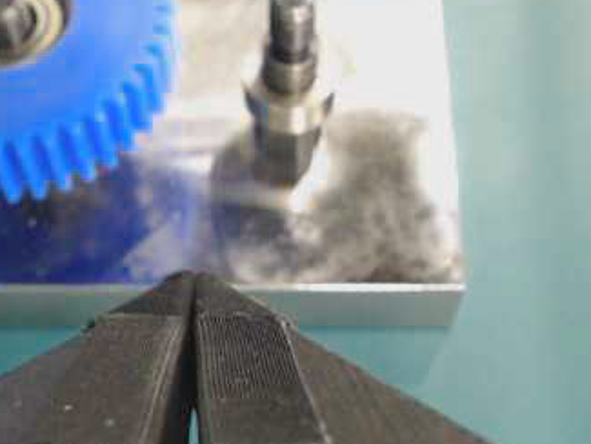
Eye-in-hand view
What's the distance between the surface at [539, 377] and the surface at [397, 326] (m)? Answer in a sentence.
The straight-line distance between the surface at [539, 377] and the surface at [397, 326] is 0.039 m.
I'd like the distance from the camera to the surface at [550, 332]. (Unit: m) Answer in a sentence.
The photo places the surface at [550, 332] at a depth of 0.314 m.
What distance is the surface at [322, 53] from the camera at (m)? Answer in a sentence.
The distance between the lens and the surface at [322, 53] is 0.292 m.
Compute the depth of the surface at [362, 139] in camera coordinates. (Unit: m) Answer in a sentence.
The distance between the camera and the surface at [362, 139] comes out to 0.317 m.
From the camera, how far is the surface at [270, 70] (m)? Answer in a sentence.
Seen from the camera, the surface at [270, 70] lies at a depth of 0.286 m.
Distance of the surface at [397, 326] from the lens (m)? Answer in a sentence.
From where the picture was taken, the surface at [397, 326] is about 0.312 m away.
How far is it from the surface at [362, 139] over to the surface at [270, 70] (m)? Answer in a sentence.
The distance from the surface at [362, 139] to the surface at [270, 70] is 0.042 m.
